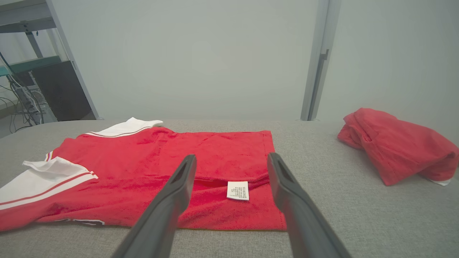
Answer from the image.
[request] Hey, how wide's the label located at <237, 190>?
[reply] 2.6 cm
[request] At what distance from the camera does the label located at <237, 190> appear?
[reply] 21.6 cm
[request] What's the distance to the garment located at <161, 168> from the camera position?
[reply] 27.9 cm
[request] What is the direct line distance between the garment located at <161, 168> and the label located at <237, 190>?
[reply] 13.4 cm
